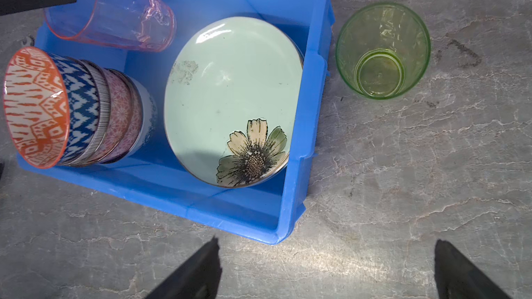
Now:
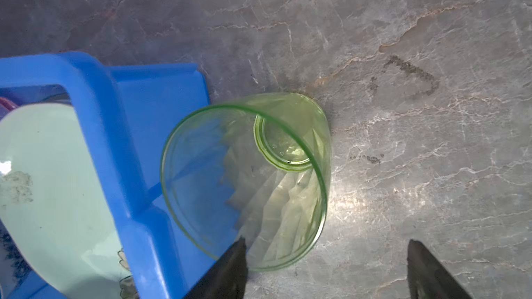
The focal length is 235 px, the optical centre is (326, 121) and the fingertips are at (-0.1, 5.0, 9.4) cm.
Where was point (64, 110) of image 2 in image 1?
[258, 30]
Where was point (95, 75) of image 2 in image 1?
out of view
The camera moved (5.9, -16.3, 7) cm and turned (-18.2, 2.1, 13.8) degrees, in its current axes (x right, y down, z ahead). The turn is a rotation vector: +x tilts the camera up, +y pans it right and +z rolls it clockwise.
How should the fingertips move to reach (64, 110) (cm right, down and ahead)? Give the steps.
In image 1: (258, 30)
Lens distortion: small
Corrected for the turn = (258, 30) rotated by (18.2, -2.1, -13.8) degrees = (200, -47)
Shift in y = -47 - 110 = -157 px
Pixels from centre = -47 - 121 = -168 px
Depth = (focal length * move down - pixels from centre * move ahead) / shift = (235 * (-16.3) - (-168) * 7) / (-157) = (-3830.5 - (-1176)) / (-157) = -2654.5 / (-157) = 16.9 cm
Right of the camera = (x - centre x) * depth / focal length = (64 - 326) * 16.9 / 235 = -18.8 cm
Down from the camera = (y - centre y) * depth / focal length = (110 - 121) * 16.9 / 235 = -0.8 cm
Offset = (right, down, depth) - fingertips = (-18.8, -0.8, 16.9) - (-0.1, 5.0, 9.4) = (-18.7, -5.8, 7.5) cm
Between the fingers? no
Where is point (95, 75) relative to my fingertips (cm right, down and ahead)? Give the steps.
In image 1: out of view, so can't triangulate
Estimated depth ~ 10.2 cm
Right of the camera = (x - centre x) * depth / focal length = (95 - 326) * 10.2 / 235 = -10.0 cm
Down from the camera = (y - centre y) * depth / focal length = (75 - 121) * 10.2 / 235 = -2.0 cm
Offset = (right, down, depth) - fingertips = (-10.0, -2.0, 10.2) - (-0.1, 5.0, 9.4) = (-9.9, -7.0, 0.8) cm
Between the fingers? no
